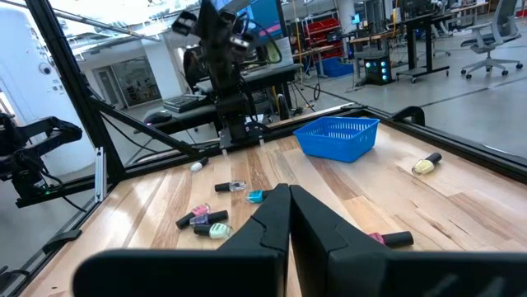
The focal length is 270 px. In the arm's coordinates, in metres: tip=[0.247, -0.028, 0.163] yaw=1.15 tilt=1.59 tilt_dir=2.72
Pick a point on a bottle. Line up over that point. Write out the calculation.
Bottle: pixel (218, 231)
Where the gripper would land: below the picture
Offset right in the picture ≈ -0.124 m
Offset up in the picture ≈ 0.238 m
Picture right, in the arm's axes = (cos(yaw), sin(yaw)) = (cos(1.15), sin(1.15)) = (0.408, 0.913)
Picture up, in the arm's axes = (-sin(yaw), cos(yaw)) = (-0.913, 0.408)
Move = offset right × picture right + offset up × picture up = -0.124 × (0.408, 0.913) + 0.238 × (-0.913, 0.408) = (-0.268, -0.016) m
Target = tip + move = (0.247, -0.028) + (-0.268, -0.016) = (-0.021, -0.044) m
Length of the move = √((-0.268)² + (-0.016)²) = 0.268 m
Lined up to begin with (within 0.02 m)? 0.268 ≥ 0.02, so no
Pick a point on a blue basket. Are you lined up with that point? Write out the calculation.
Blue basket: pixel (338, 139)
Where the gripper would land: below the picture
Offset right in the picture ≈ 0.099 m
Offset up in the picture ≈ 0.385 m
Picture right, in the arm's axes = (cos(yaw), sin(yaw)) = (cos(1.15), sin(1.15)) = (0.408, 0.913)
Picture up, in the arm's axes = (-sin(yaw), cos(yaw)) = (-0.913, 0.408)
Move = offset right × picture right + offset up × picture up = 0.099 × (0.408, 0.913) + 0.385 × (-0.913, 0.408) = (-0.311, 0.247) m
Target = tip + move = (0.247, -0.028) + (-0.311, 0.247) = (-0.064, 0.219) m
Length of the move = √((-0.311)² + 0.247²) = 0.397 m
Lined up (within 0.02 m)? 0.397 ≥ 0.02, so no
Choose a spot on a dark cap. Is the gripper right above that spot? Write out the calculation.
Dark cap: pixel (202, 229)
Where the gripper would land: below the picture
Offset right in the picture ≈ -0.153 m
Offset up in the picture ≈ 0.249 m
Picture right, in the arm's axes = (cos(yaw), sin(yaw)) = (cos(1.15), sin(1.15)) = (0.408, 0.913)
Picture up, in the arm's axes = (-sin(yaw), cos(yaw)) = (-0.913, 0.408)
Move = offset right × picture right + offset up × picture up = -0.153 × (0.408, 0.913) + 0.249 × (-0.913, 0.408) = (-0.290, -0.038) m
Target = tip + move = (0.247, -0.028) + (-0.290, -0.038) = (-0.043, -0.066) m
Length of the move = √((-0.290)² + (-0.038)²) = 0.292 m
Lined up (within 0.02 m)? 0.292 ≥ 0.02, so no
